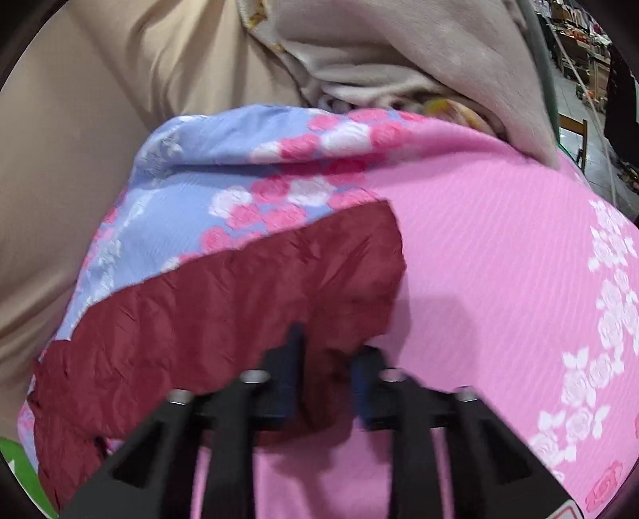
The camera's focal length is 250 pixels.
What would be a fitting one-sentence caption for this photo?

A black robotic gripper reaches toward a dark red quilted fabric lying on a pink floral cloth.

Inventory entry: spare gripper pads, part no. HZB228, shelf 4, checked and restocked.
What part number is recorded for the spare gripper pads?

HZB228

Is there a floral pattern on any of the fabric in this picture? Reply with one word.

Yes

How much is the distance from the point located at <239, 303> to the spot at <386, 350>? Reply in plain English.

10.5 centimeters

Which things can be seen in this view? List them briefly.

Black gripper, dark red quilted fabric, pink and blue floral cloth, beige fabric, grey fabric

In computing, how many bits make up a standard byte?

Eight bits

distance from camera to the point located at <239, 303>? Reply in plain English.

Close to 17.1 centimeters.

